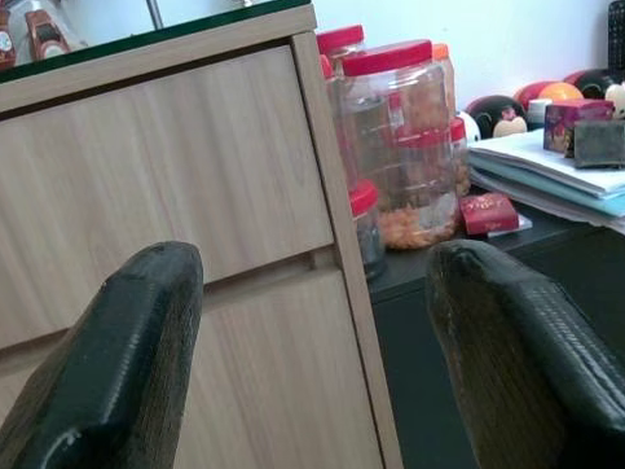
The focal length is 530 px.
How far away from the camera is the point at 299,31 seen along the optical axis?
1.165 feet

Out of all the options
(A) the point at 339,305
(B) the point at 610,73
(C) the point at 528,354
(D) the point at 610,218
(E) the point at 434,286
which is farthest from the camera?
(B) the point at 610,73

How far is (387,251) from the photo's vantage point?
2.460ft

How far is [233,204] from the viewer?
0.378 m

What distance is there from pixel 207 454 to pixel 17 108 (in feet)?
1.017

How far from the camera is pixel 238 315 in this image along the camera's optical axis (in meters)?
0.410

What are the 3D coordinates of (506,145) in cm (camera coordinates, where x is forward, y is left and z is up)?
(86.8, -31.3, 14.5)

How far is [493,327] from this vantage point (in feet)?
0.247

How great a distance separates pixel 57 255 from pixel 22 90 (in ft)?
0.370

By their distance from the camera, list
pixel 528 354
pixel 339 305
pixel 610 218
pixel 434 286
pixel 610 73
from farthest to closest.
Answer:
1. pixel 610 73
2. pixel 610 218
3. pixel 339 305
4. pixel 434 286
5. pixel 528 354

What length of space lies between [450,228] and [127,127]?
0.532 metres

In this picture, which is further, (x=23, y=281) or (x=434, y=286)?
(x=23, y=281)

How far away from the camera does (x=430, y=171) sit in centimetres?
76.0

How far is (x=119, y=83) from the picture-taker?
334 millimetres

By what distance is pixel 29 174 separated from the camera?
33.3 centimetres

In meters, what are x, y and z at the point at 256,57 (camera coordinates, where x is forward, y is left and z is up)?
(0.351, 0.038, 0.120)

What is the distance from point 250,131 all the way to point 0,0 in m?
0.438

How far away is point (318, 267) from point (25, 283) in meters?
0.216

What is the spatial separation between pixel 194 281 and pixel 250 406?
1.233 feet

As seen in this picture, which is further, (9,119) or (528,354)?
(9,119)

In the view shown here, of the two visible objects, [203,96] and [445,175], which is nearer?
[203,96]

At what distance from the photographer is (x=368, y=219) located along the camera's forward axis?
2.252 ft

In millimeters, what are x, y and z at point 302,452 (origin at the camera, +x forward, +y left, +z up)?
(473, 10, -194)
